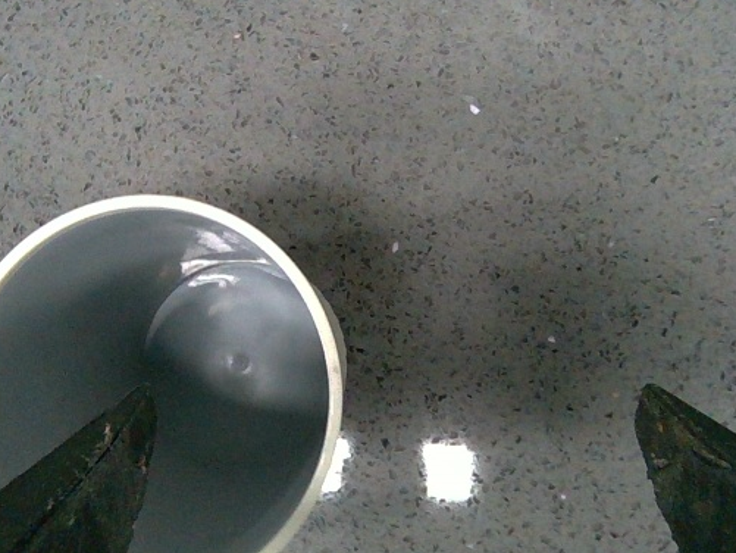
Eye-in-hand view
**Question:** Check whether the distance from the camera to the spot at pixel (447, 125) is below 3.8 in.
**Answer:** no

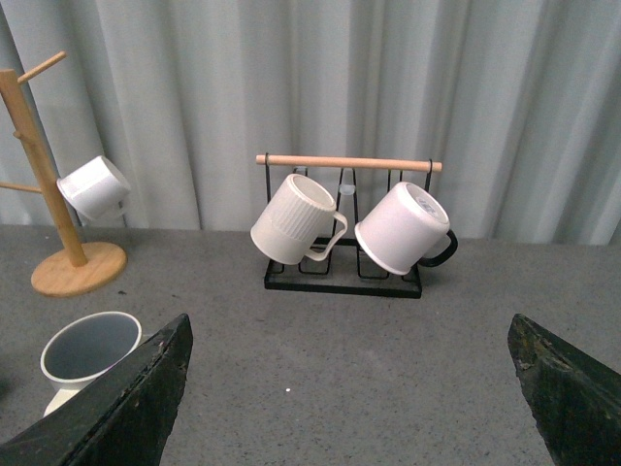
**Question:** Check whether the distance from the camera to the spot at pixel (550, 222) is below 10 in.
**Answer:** no

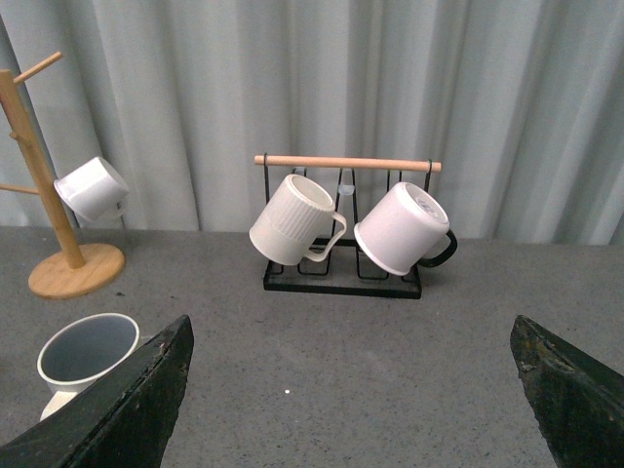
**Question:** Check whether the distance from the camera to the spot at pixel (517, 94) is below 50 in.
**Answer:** yes

